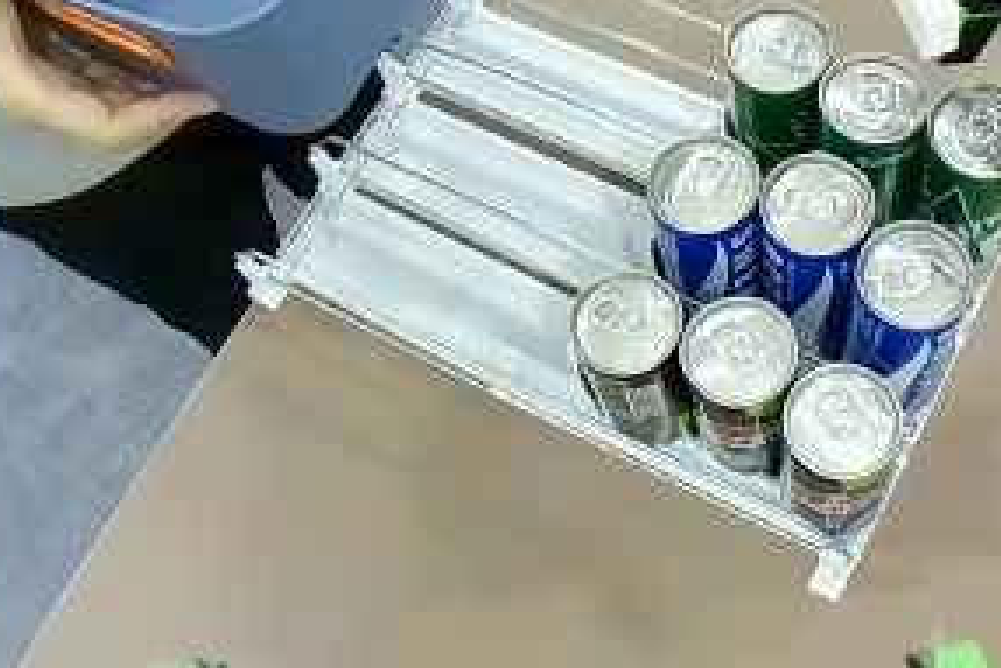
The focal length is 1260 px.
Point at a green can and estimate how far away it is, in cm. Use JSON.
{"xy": [873, 103], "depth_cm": 56.8}
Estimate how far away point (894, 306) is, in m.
0.528
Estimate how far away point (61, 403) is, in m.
1.719
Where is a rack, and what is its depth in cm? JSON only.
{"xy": [484, 197], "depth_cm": 73.2}
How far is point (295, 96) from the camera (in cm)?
49.5
